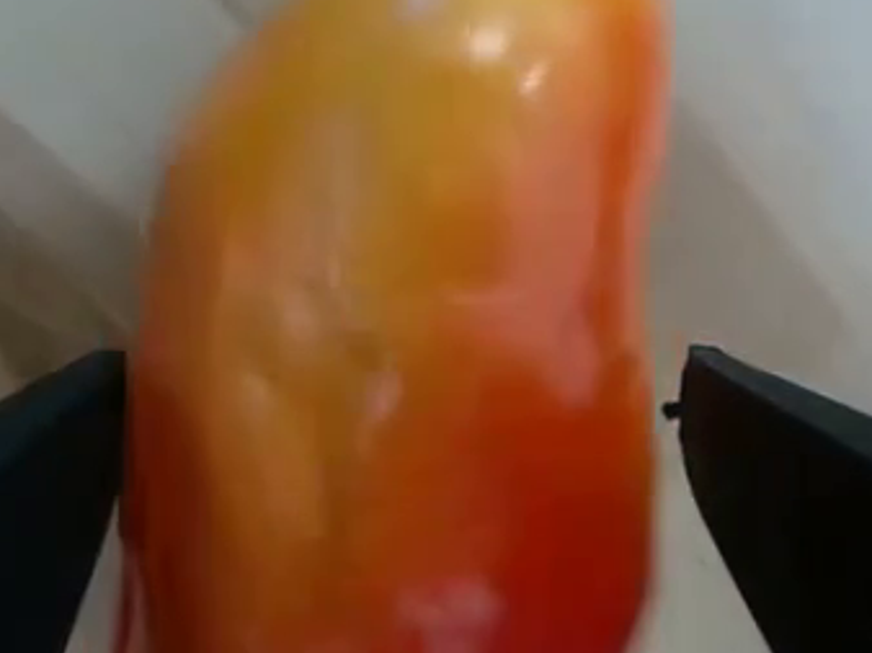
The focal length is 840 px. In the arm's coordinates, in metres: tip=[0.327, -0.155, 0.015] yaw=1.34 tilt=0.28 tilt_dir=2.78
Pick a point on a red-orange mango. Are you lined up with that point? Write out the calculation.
Red-orange mango: at (398, 311)
Spot straight below the gripper: (424, 404)
Gap right in the image ~ -0.004 m
Gap up in the image ~ 0.014 m
Image right, in the arm's axes = (cos(yaw), sin(yaw)) = (cos(1.34), sin(1.34)) = (0.229, 0.973)
Image up, in the arm's axes = (-sin(yaw), cos(yaw)) = (-0.973, 0.229)
Move = gap right * image right + gap up * image up = -0.004 * (0.229, 0.973) + 0.014 * (-0.973, 0.229) = (-0.015, -0.001) m
Target = tip + move = (0.327, -0.155) + (-0.015, -0.001) = (0.312, -0.156) m
Length of the move = sqrt((-0.015)**2 + (-0.001)**2) = 0.015 m
Lined up (within 0.02 m)? 0.015 < 0.02, so yes
